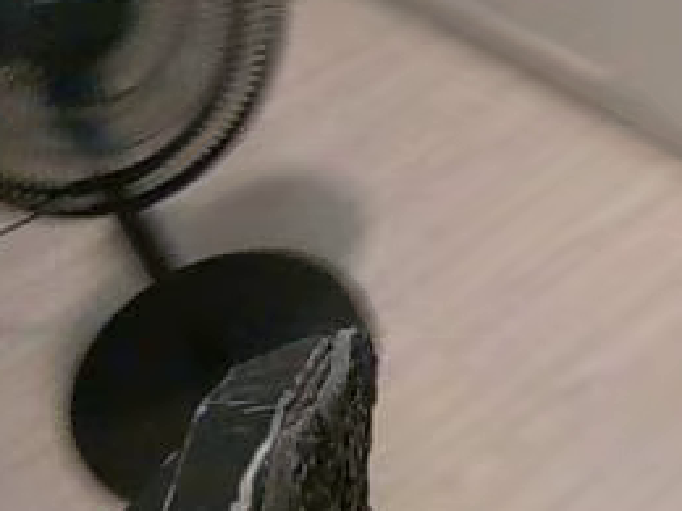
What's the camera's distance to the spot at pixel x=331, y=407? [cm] Its depth is about 8.8 centimetres.
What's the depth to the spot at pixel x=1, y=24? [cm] The depth is 82.9 centimetres.
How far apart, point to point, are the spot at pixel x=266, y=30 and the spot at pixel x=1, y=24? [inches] It comes to 7.9 inches.
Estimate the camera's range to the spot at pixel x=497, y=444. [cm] Looks like 99.1 centimetres.
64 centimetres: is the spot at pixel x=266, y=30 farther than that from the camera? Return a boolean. true
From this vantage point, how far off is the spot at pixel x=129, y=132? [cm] Depth: 87.6 centimetres.
